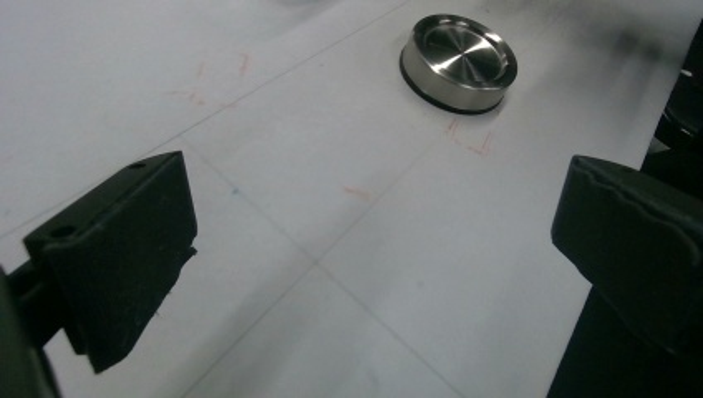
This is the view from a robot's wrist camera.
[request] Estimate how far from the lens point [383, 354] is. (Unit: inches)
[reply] 5.7 in
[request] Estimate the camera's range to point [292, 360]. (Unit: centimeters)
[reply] 13.5 cm
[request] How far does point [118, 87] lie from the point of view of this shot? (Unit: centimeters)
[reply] 18.2 cm
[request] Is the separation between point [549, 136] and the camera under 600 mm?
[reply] Yes
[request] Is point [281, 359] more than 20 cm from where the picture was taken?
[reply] No
